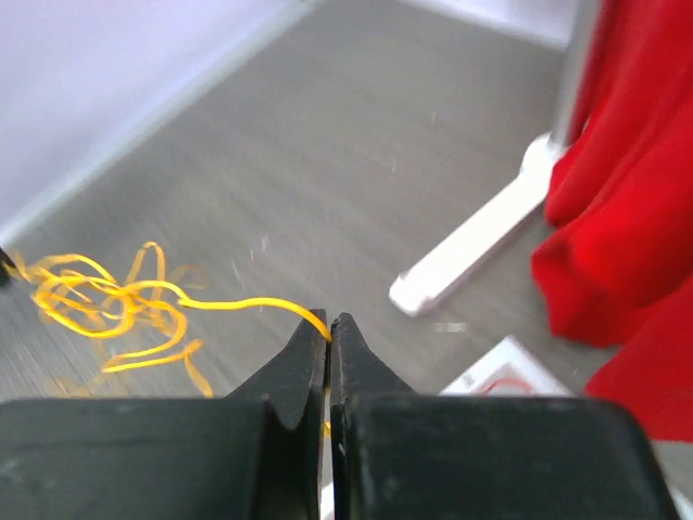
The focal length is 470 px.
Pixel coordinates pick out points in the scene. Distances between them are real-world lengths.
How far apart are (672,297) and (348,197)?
32.0 cm

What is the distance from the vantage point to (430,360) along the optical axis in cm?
35.2

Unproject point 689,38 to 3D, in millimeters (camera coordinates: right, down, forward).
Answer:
(110, -71, 153)

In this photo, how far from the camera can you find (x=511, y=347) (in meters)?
0.27

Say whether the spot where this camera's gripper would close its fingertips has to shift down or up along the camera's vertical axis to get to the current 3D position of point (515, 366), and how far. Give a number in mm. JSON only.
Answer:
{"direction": "down", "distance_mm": 40}

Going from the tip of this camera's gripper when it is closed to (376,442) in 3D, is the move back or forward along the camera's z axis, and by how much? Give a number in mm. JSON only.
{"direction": "back", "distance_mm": 116}

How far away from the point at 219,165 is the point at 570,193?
1.171 feet

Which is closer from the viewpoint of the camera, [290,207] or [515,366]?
[515,366]

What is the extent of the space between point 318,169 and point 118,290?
0.22 m

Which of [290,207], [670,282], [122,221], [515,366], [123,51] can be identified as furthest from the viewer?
[123,51]

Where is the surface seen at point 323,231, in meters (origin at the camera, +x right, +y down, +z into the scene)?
(-0.021, -0.026, 0.433)

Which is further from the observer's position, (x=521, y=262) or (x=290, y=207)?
(x=290, y=207)

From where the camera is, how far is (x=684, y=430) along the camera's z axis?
0.600ft

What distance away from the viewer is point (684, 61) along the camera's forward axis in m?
0.15

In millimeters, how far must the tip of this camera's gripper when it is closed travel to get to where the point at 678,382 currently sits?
124

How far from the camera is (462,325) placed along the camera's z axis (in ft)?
1.19

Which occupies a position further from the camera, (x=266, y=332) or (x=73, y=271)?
(x=73, y=271)

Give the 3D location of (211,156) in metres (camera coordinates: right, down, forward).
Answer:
(-0.149, -0.114, 0.515)

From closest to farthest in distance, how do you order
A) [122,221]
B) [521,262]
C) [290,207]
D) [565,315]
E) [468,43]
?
[565,315] < [521,262] < [290,207] < [122,221] < [468,43]

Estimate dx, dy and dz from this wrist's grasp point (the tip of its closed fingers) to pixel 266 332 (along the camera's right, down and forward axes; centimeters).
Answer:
(-6.0, 4.0, 24.0)

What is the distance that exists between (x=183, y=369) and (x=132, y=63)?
0.43m

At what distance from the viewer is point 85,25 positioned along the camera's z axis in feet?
1.75

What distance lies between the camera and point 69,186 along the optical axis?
54.0cm

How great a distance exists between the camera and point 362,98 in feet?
1.71

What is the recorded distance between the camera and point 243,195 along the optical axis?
0.47m

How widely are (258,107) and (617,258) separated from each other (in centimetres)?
45.2

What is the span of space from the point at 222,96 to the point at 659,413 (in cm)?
54.0
